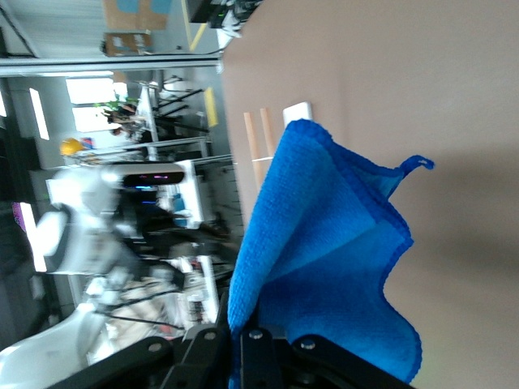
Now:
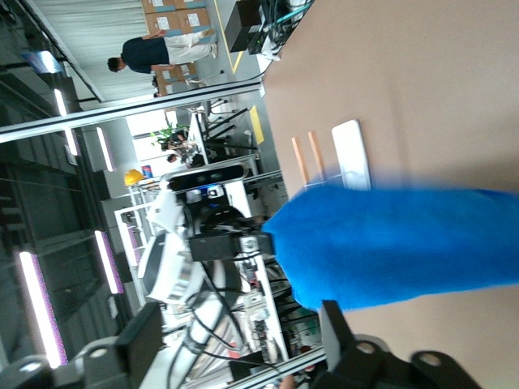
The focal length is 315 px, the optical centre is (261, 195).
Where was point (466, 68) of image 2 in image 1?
[405, 59]
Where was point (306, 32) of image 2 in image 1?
[268, 11]
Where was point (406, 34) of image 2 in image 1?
[358, 23]
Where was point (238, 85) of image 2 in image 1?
[195, 58]
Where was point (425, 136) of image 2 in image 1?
[365, 120]
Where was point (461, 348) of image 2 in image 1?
hidden
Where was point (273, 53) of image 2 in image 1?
[234, 30]
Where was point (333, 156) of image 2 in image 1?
hidden
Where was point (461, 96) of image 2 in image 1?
[398, 84]
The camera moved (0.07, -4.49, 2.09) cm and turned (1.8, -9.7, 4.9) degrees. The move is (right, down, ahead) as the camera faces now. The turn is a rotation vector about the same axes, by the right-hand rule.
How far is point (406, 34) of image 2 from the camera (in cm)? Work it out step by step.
In image 1: (358, 23)
Lens distortion: small
Without the rotation = (358, 23) rotated by (-1.8, 9.7, -4.9) degrees = (402, 15)
Parallax in y = 15 − 34 = -19 px
Pixels from centre = 15 − 195 = -180 px
Depth = (focal length × move down − pixels from centre × move ahead) ÷ parallax = (315 × (-4.49) − (-180) × 2.09) ÷ (-19) = (-1414.35 − (-376.2)) ÷ (-19) = -1038.15 ÷ (-19) = 54.6 cm
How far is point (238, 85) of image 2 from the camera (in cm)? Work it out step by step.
In image 1: (195, 58)
Lens distortion: small
Without the rotation = (195, 58) rotated by (-1.8, 9.7, -4.9) degrees = (239, 76)
Parallax in y = 76 − 85 = -9 px, too small to triangulate
Depth ≈ 120.8 cm
